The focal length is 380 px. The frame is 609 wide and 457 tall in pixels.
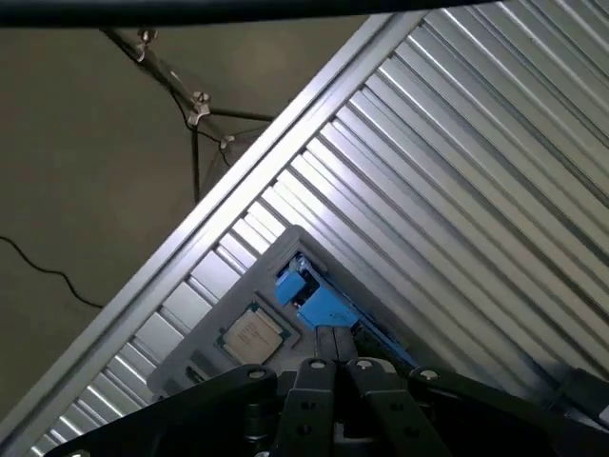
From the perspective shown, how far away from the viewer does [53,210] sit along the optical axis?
1.179 m

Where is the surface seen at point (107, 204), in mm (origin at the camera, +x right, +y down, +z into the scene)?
(-623, -90, 1175)

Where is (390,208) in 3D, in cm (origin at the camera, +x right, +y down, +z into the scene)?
(8.0, -2.2, 34.8)

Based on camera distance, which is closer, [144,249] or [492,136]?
[492,136]

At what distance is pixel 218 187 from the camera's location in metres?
0.346

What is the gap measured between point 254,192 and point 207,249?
0.068 metres

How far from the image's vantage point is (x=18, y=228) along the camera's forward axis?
1183 mm

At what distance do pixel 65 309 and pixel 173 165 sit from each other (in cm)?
57.8

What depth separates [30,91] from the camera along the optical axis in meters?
1.173

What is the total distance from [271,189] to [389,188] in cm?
10.9

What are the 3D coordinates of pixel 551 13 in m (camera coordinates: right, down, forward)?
(0.230, -0.204, 0.345)

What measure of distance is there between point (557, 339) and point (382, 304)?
174mm

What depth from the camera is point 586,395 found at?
32.0cm

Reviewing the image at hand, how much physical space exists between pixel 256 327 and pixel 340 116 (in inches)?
8.06

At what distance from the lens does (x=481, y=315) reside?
0.353 metres

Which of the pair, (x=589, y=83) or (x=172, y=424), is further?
(x=589, y=83)

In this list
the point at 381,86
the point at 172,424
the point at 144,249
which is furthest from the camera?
the point at 144,249

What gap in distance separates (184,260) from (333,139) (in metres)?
0.178

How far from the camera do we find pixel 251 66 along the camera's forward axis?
46.05 inches

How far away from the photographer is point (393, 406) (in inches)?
3.34

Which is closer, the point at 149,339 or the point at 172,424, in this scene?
the point at 172,424

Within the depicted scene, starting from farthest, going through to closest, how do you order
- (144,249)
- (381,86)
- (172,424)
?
(144,249) > (381,86) > (172,424)

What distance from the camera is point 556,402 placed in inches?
13.36
